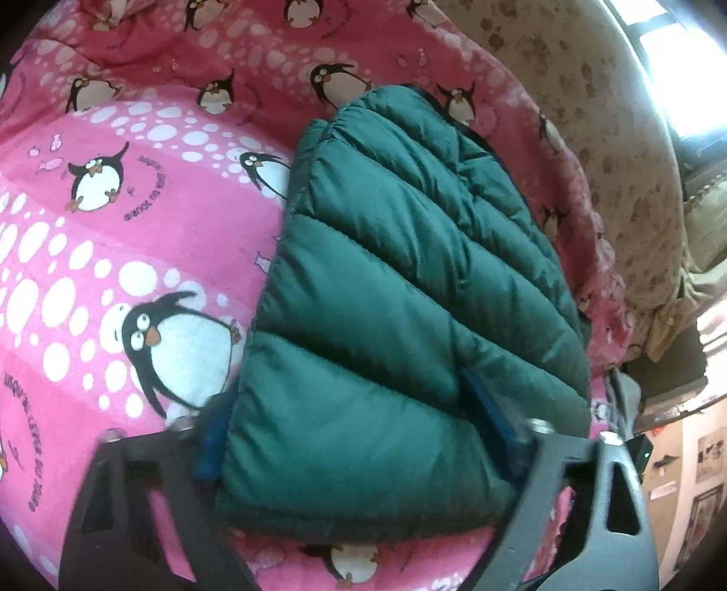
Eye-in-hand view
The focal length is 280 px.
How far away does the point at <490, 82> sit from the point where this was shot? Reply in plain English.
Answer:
20.2 cm or so.
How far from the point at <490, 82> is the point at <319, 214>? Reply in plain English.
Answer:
The distance is about 26.7 cm.
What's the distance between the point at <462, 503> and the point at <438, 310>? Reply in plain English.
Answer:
Roughly 7.4 cm.
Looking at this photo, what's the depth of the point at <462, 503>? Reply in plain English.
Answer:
The camera is 7.6 cm from the point at <462, 503>.
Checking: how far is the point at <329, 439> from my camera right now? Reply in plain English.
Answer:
Close to 7.0 cm.
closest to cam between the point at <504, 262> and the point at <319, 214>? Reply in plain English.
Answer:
The nearer one is the point at <319, 214>.
